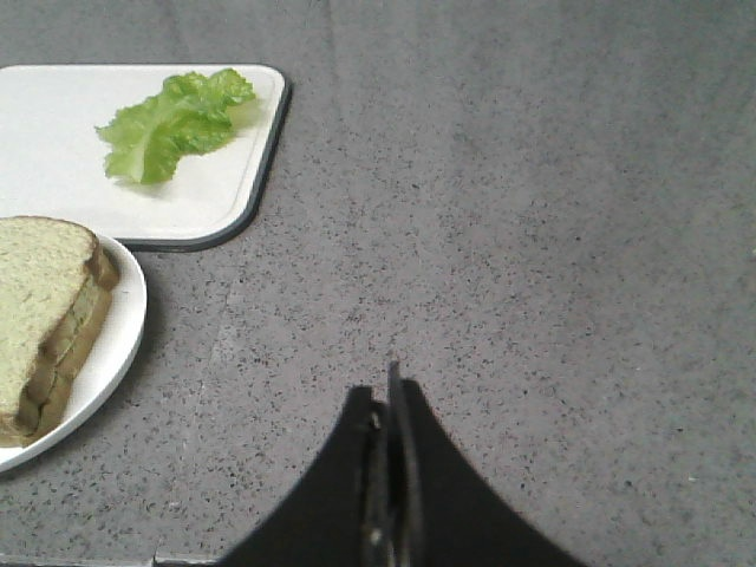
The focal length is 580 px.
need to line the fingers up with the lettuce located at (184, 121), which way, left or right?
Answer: left
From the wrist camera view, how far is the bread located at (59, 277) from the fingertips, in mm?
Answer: 300 millimeters
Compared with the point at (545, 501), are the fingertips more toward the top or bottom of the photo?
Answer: top
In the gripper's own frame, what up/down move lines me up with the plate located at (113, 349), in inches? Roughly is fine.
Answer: down by 4 inches
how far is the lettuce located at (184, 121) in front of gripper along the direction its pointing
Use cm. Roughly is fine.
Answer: 39 centimeters
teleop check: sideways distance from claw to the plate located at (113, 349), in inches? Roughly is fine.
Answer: left by 6 inches
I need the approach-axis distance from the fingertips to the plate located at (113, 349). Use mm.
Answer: 213 millimeters
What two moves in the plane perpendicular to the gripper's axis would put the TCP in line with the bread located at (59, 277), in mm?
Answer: left by 191 millimeters, then down by 55 millimeters
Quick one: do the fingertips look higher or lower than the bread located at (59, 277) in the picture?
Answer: lower
